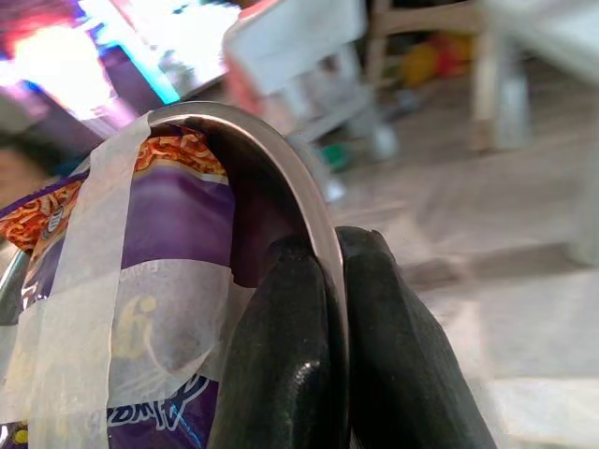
[request] the depth at the point at (304, 178)?
[reply] around 9.0 cm
[request] What depth does the camera see the point at (466, 339) at?
[reply] around 80.7 cm
[request] Roughly how far is the point at (145, 312) from the point at (598, 210) in the actual scene?
[reply] around 87.2 cm
[request] For this image, determine the depth of the point at (145, 312).
[reply] around 9.1 cm
[request] For this image, determine the depth of the point at (598, 210).
[reply] around 71.8 cm
[request] Taking depth into account, what's the distance between the point at (24, 234) and the point at (304, 178)?
[reply] around 11.9 cm
